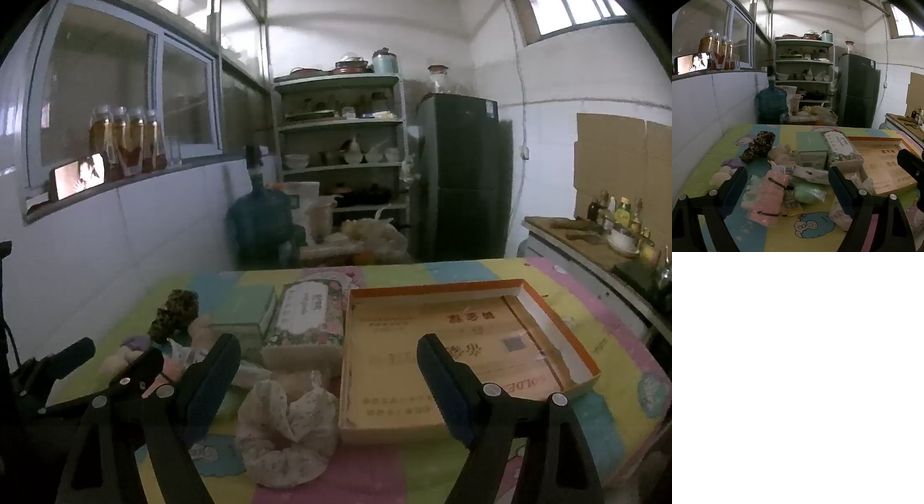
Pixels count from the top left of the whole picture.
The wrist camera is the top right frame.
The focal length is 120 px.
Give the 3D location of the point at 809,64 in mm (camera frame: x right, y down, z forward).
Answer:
(223, -1098, 1907)

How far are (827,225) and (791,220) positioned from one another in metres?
0.064

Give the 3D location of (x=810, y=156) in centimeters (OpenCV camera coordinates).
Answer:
(2.7, 6.3, 24.3)

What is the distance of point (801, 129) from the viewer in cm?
47.4

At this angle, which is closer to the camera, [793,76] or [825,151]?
[825,151]

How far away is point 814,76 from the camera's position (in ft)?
6.295

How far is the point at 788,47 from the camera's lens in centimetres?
184.4

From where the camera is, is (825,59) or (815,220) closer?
(815,220)

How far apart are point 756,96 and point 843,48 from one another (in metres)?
2.029

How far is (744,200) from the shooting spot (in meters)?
0.167

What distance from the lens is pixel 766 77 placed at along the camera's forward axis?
1.325 metres

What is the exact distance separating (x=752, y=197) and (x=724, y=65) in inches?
20.75

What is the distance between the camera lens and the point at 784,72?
6.379ft

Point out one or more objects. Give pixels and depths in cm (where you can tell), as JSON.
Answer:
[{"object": "leopard-print scrunchie", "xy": [759, 145], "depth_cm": 27.2}, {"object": "wrapped green sponge", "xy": [806, 194], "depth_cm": 16.7}, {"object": "phone", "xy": [693, 63]}, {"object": "pink towel pack", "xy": [768, 198], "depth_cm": 15.5}, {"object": "white packet", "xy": [809, 171], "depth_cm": 18.0}, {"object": "pastel cartoon mat", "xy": [809, 228], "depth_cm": 14.1}]

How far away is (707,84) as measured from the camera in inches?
12.44

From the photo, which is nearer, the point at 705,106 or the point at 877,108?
the point at 705,106

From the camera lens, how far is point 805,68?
1.940 metres

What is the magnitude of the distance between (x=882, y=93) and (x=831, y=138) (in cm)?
211.3
